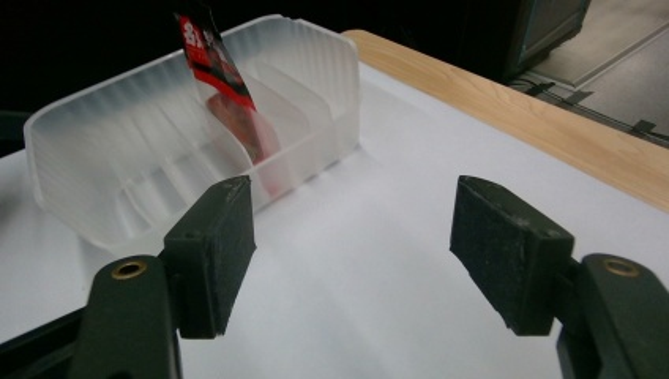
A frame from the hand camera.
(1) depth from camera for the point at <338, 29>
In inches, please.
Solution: The range from the camera to the point at <338, 29> is 54.0 inches.
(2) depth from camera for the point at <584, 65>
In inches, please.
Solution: The range from the camera to the point at <584, 65> is 59.5 inches.
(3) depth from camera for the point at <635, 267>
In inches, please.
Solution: The range from the camera to the point at <635, 267> is 2.6 inches.
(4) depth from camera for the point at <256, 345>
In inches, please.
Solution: The range from the camera to the point at <256, 345> is 8.2 inches.
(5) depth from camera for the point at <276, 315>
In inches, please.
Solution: The range from the camera to the point at <276, 315> is 8.7 inches.
